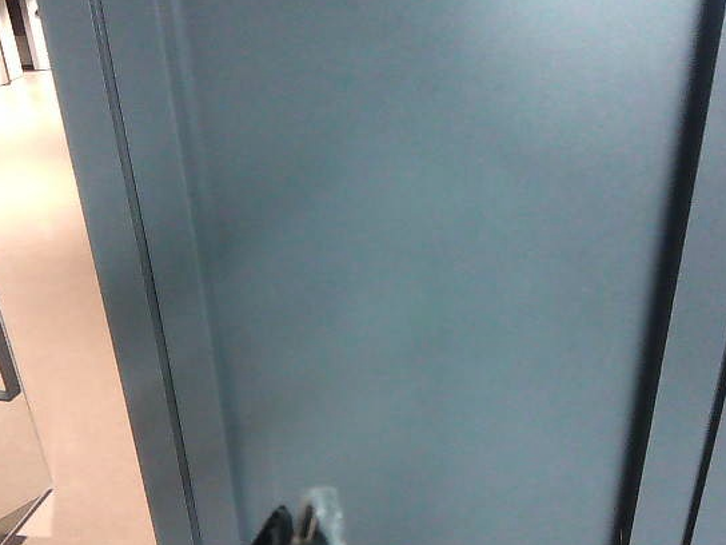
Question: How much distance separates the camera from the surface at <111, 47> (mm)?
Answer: 248 mm

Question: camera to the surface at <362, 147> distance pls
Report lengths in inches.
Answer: 10 in

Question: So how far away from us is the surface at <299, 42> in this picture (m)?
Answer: 0.25 m

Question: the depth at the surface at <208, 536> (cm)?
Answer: 35 cm

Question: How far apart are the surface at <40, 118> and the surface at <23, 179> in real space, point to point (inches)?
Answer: 41 in

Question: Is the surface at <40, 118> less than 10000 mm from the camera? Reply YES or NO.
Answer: YES

